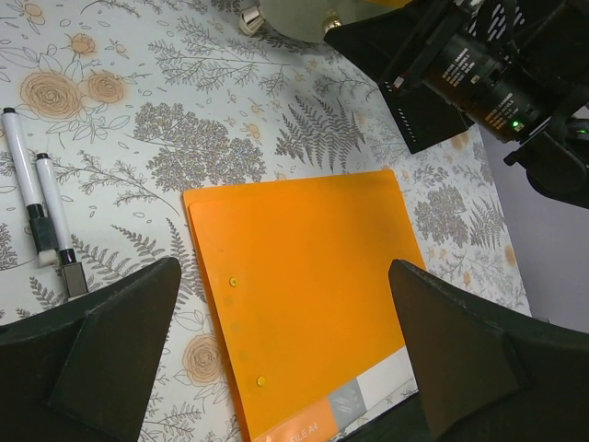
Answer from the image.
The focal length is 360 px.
the orange folder at [295, 253] forward separation from fingertips along the gripper's axis (cm)	12.8
side offset from the fingertips to the orange folder at [295, 253] (cm)	right 0.9
